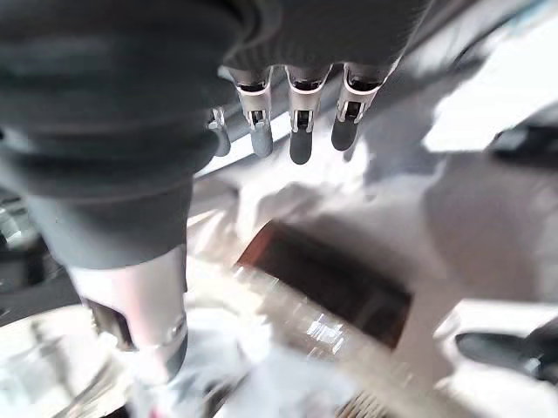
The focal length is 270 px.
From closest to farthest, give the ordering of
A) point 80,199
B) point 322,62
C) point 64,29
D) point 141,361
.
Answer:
point 64,29
point 80,199
point 322,62
point 141,361

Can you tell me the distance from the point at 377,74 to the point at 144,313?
0.395ft

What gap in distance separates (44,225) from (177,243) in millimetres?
34

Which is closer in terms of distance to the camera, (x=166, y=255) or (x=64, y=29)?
(x=64, y=29)

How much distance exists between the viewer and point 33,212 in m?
0.064

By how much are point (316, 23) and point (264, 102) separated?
3.14 inches

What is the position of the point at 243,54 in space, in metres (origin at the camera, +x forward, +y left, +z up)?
(0.072, 0.006, 0.044)

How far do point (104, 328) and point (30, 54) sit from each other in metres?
0.080

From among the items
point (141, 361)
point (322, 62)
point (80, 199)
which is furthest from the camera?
point (141, 361)

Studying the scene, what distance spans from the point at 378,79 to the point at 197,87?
0.286ft

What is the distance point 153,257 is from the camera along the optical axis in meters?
0.081

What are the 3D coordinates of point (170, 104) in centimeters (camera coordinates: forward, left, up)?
(5.3, 1.8, 2.3)

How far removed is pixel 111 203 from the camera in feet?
0.206

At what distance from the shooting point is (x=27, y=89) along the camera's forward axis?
4.2 cm

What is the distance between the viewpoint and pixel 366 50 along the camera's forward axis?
75mm

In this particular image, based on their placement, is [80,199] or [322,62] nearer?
[80,199]

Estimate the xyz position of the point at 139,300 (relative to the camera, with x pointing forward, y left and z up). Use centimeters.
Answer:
(8.8, 4.0, -2.5)

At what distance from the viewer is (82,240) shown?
0.223ft

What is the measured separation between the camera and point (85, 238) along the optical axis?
2.67 inches

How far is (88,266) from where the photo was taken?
0.244 feet

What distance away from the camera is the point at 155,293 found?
9.1 centimetres

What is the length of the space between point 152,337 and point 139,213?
0.058 meters

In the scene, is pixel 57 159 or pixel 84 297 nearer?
pixel 57 159
